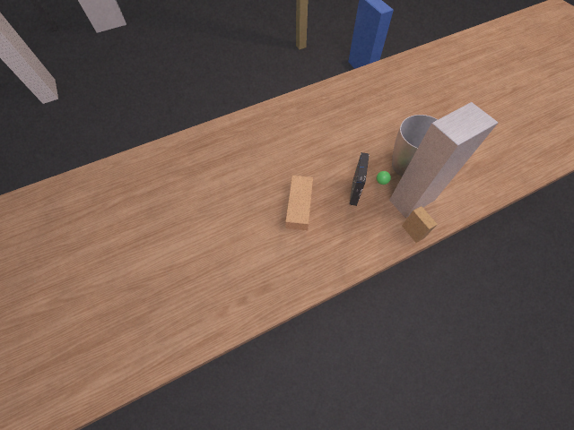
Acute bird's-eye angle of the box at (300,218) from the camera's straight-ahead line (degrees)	9
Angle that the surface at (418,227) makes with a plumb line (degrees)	0
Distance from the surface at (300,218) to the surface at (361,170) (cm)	15.7
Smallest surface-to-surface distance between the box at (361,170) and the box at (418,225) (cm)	10.4
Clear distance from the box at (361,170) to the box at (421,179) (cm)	6.9
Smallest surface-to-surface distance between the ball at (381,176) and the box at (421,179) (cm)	3.2
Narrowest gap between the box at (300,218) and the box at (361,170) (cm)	8.6
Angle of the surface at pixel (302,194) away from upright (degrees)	90
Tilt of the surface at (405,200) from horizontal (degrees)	90
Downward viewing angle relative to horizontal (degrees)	62
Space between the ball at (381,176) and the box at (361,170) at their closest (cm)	3.4
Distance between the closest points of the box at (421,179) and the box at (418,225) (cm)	1.0
